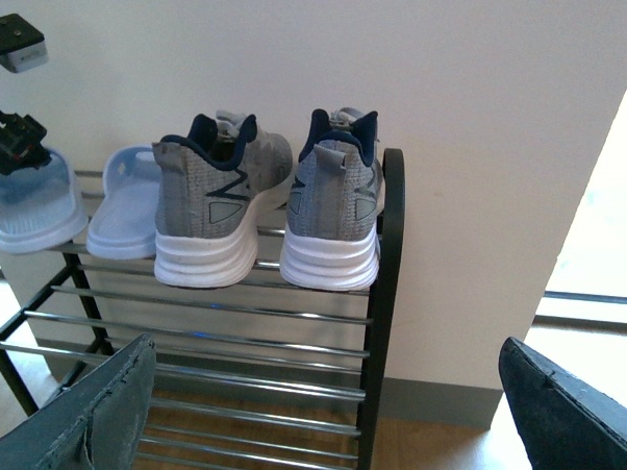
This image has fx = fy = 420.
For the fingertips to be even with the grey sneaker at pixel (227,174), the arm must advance 23.5 centimetres.
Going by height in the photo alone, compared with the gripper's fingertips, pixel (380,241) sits higher.
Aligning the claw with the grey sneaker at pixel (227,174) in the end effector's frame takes 6.0 centimetres left and 3.8 centimetres down.
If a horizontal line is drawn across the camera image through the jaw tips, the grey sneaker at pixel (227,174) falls above it.
